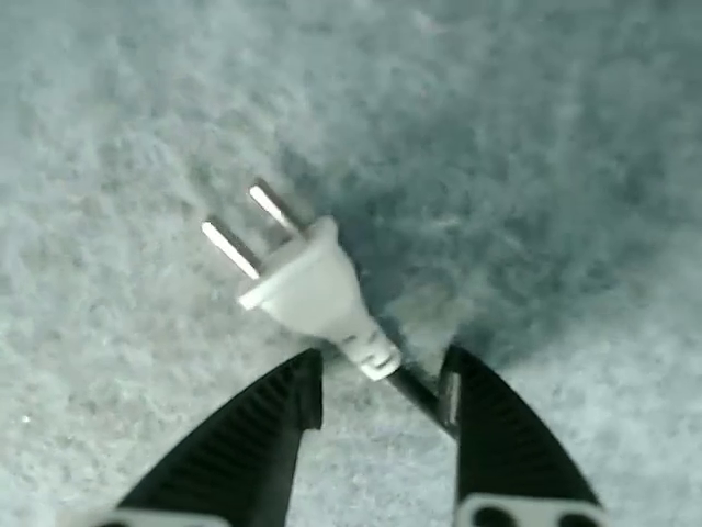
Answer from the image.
Operator: Give the depth of the white two-prong plug at (301,288) relative to the camera. [cm] Tell me briefly.
Robot: 9.7 cm, roughly.
Operator: Checking: how far is pixel (204,278) from my camera right now, in cm? Tell me briefly.
Robot: Estimated at 11.1 cm.
Operator: Measure the straight-line distance from the white two-prong plug at (301,288) to pixel (234,180). [cm] Tell me briefly.
Robot: Roughly 2.6 cm in a straight line.
Operator: Where along the depth axis is pixel (24,124), counting from the camera, in cm? Answer in a sentence.
Robot: Pixel (24,124) sits about 9.7 cm away.
Operator: Quick sanity check: pixel (234,180) more than 21 cm out from the camera?
Robot: No
Operator: What's the camera depth reading for pixel (650,209), in cm? Tell me briefly.
Robot: Around 10.5 cm.
